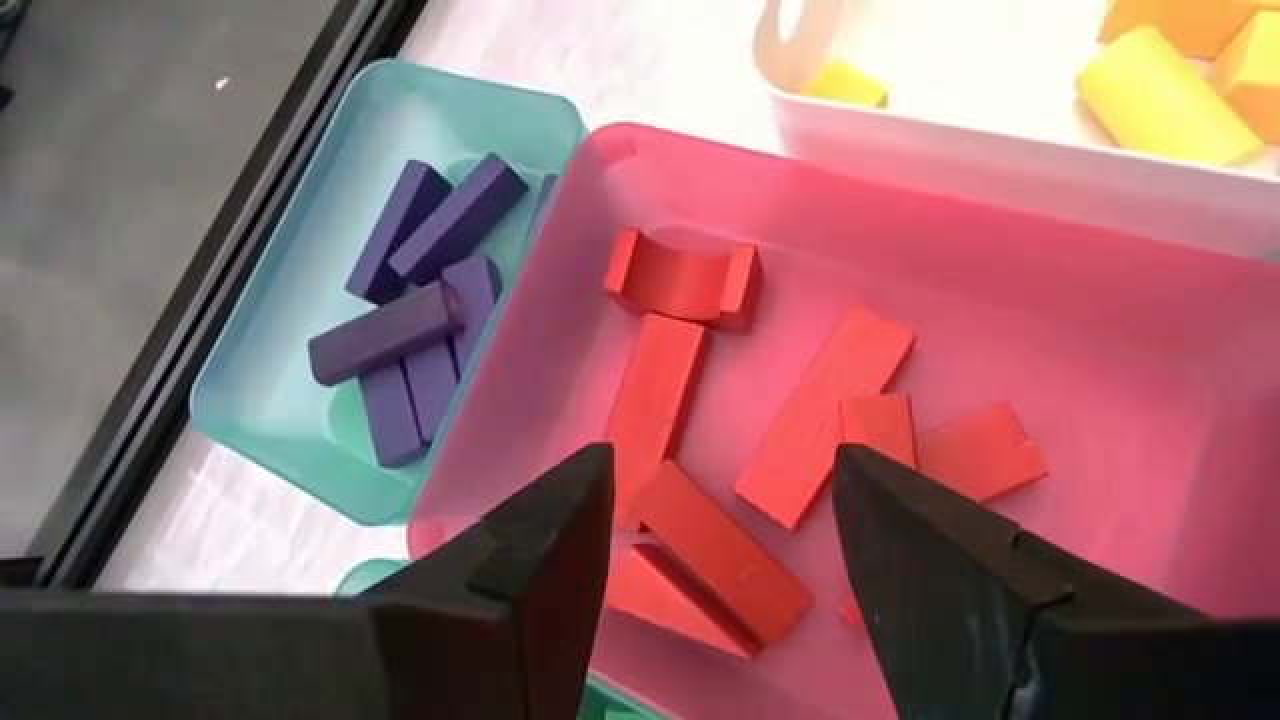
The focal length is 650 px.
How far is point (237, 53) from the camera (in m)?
1.645
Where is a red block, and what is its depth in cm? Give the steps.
Location: (851, 371)
Endpoints: (760, 511), (883, 319)
Apparent span = √((883 − 760)² + (511 − 319)²) = 228 px
Actual span ≈ 9.0 cm
Depth = focal length × actual span ÷ apparent span = 650 × 9.0 ÷ 228 = 25.7 cm
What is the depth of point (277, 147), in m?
0.383
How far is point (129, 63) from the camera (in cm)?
175.8
